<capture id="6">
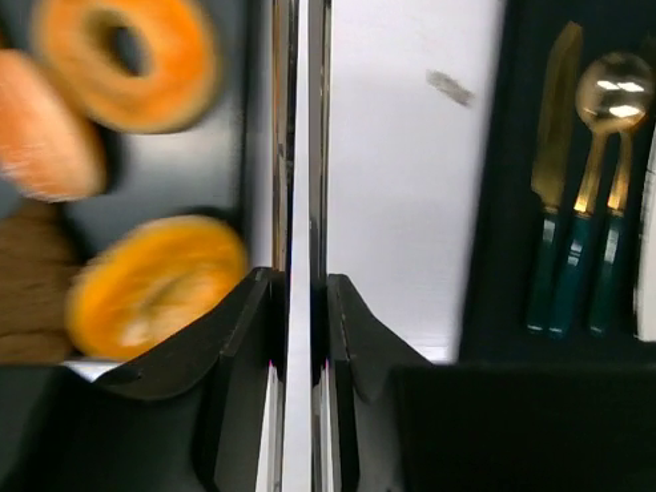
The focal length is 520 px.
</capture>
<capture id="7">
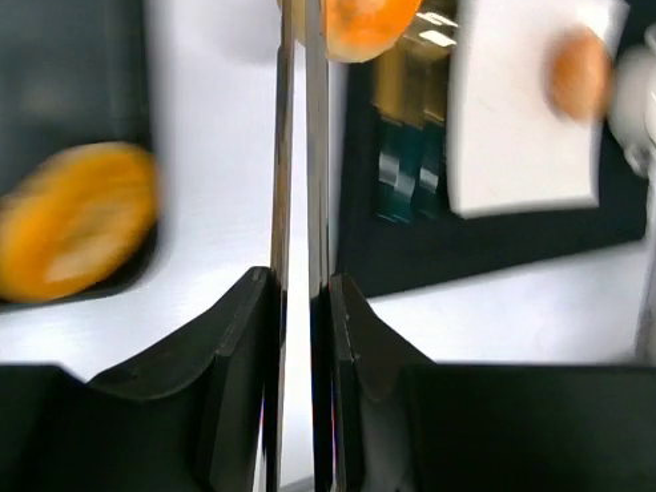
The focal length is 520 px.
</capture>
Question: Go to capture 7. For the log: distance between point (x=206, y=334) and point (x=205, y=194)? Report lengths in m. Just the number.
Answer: 0.276

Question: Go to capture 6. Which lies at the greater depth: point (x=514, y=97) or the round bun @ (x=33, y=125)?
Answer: point (x=514, y=97)

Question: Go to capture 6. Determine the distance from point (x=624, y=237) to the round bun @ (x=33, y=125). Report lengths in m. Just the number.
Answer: 0.350

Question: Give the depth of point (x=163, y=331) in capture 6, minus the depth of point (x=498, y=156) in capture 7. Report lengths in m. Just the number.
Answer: -0.196

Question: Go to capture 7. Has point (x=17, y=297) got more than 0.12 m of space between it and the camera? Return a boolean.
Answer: true

